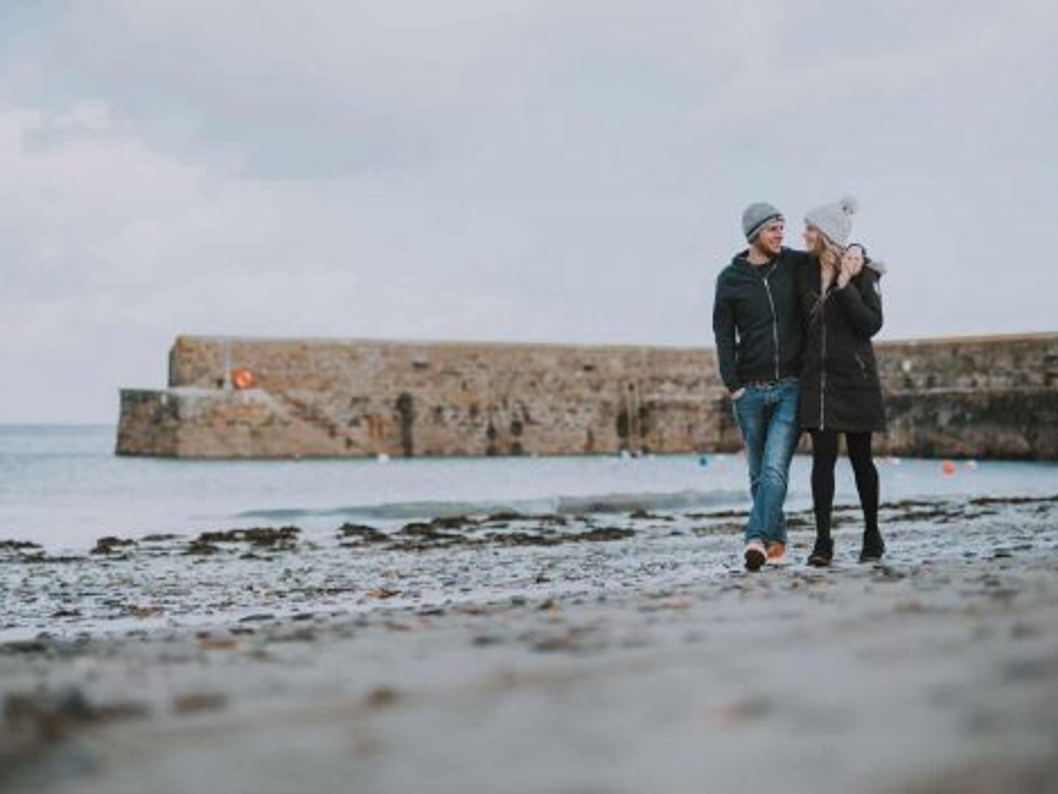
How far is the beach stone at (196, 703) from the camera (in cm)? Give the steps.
Opposite edges: (172, 706), (227, 699)
Actual size ≈ 11.8 cm
Size in the image = √((227 − 172)² + (706 − 699)²) = 55 px
Focal length ≈ 1200 px
Depth = focal length × actual size ÷ size in the image = 1200 × 11.8 ÷ 55 = 257.5 cm
